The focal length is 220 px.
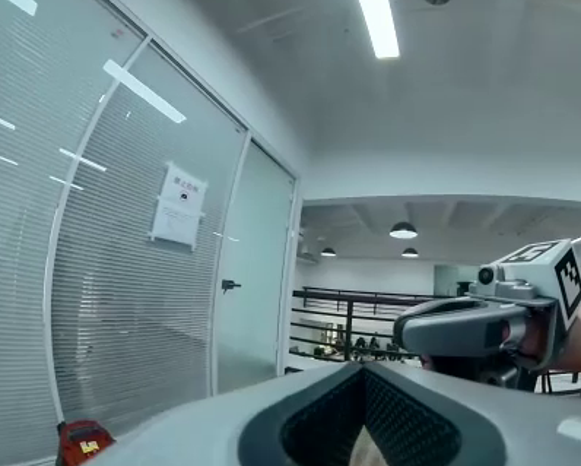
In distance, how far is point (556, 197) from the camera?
1.188 metres

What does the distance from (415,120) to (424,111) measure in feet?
0.598

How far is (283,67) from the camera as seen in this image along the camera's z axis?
2266 mm

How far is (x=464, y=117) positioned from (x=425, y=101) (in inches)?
21.74

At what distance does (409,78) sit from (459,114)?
0.745m

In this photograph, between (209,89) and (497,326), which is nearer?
(497,326)

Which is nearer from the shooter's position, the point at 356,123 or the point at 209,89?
the point at 209,89

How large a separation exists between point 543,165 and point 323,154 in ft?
8.722

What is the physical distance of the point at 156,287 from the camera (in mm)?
1288

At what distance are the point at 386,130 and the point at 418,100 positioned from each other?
638mm

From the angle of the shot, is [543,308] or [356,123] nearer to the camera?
[543,308]

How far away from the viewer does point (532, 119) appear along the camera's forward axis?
4.788 ft

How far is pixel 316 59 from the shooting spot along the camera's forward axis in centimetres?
216.3

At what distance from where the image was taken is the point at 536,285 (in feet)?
0.331

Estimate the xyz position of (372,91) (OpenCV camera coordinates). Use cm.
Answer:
(91.7, -181.2, 240.6)

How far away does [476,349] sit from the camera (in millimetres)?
99

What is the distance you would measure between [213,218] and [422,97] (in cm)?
278.2

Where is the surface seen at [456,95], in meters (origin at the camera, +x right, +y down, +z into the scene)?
(1.909, -1.819, 2.019)

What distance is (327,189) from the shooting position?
2.584 m

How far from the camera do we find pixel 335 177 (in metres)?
2.588

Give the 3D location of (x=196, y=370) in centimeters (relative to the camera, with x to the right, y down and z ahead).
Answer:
(-72.3, 93.9, 142.4)
